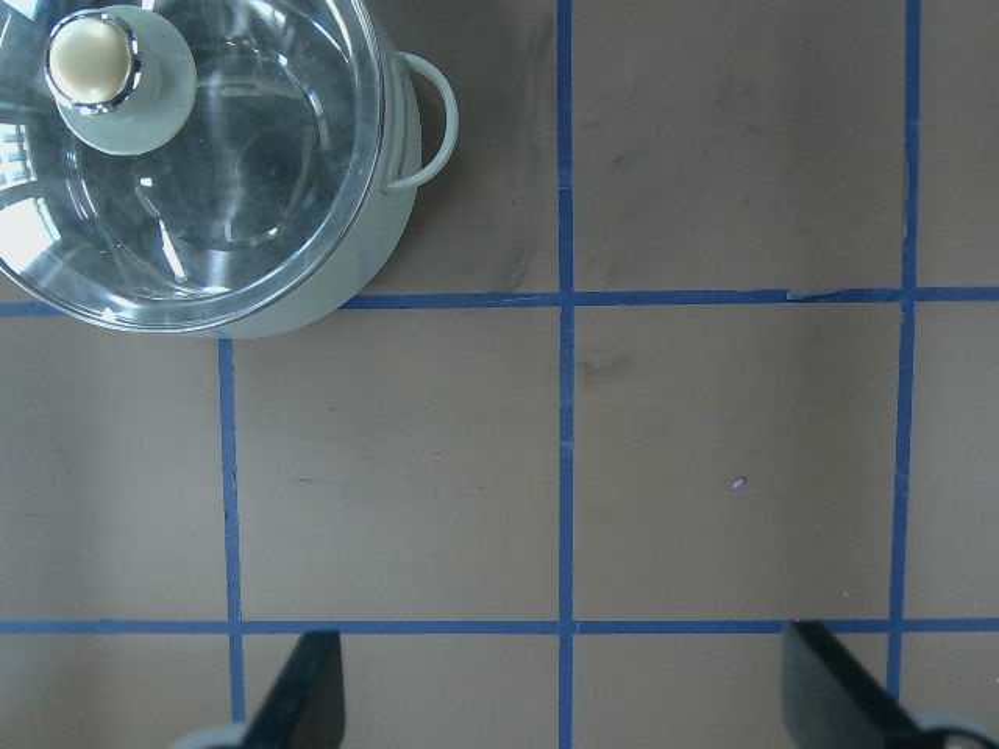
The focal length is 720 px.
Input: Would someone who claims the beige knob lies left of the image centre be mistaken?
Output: no
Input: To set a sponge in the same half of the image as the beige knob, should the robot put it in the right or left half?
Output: left
